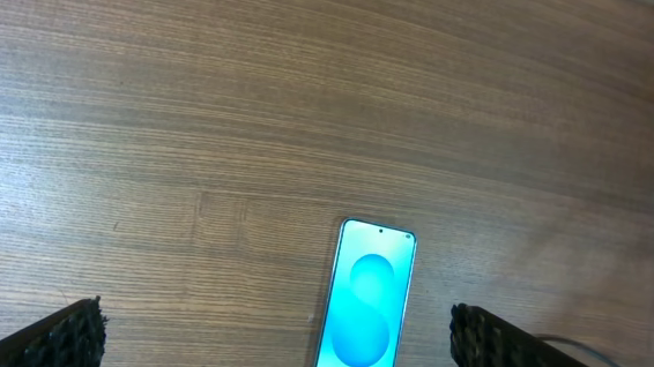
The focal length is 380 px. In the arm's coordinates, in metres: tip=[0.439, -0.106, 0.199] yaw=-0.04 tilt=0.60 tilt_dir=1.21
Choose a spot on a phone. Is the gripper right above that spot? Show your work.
Phone: pixel (374, 251)
Going straight down, the gripper lands at: (226, 260)
Offset right in the picture ≈ 0.125 m
Offset up in the picture ≈ 0.007 m
Picture right, in the arm's axes = (cos(yaw), sin(yaw)) = (cos(-0.04), sin(-0.04)) = (0.999, -0.040)
Picture up, in the arm's axes = (-sin(yaw), cos(yaw)) = (0.040, 0.999)
Move = offset right * picture right + offset up * picture up = 0.125 * (0.999, -0.040) + 0.007 * (0.040, 0.999) = (0.125, 0.002) m
New position = tip + move = (0.439, -0.106) + (0.125, 0.002) = (0.564, -0.104) m
Length of the move = sqrt(0.125^2 + 0.002^2) = 0.125 m
Lined up (within 0.02 m)? 0.125 >= 0.02, so no
